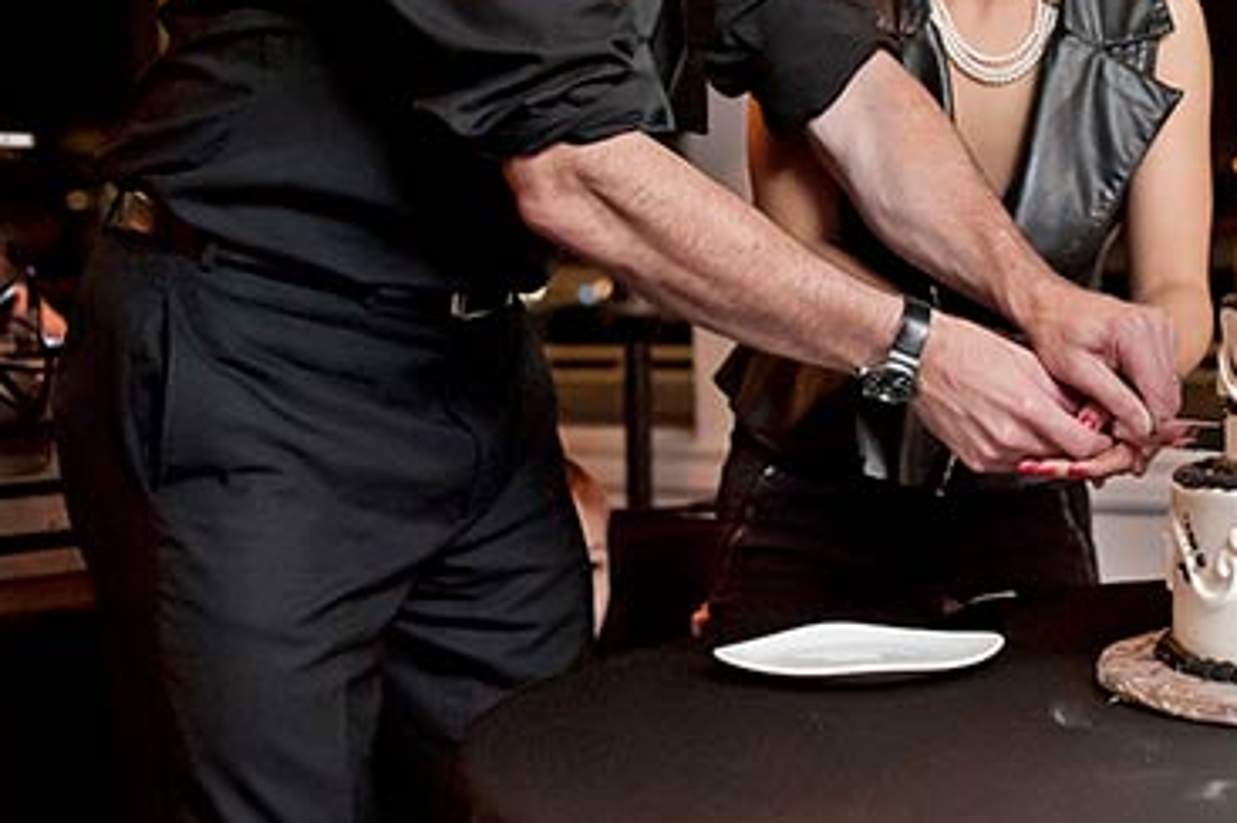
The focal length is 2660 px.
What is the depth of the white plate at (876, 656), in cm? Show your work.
Edge pixels: (710, 652), (1002, 652)
True span ≈ 18.7 cm
Span in pixels = 1002 − 710 = 292 px
Distance = focal length × true span ÷ span in pixels = 2660 × 18.7 ÷ 292 = 170.3 cm
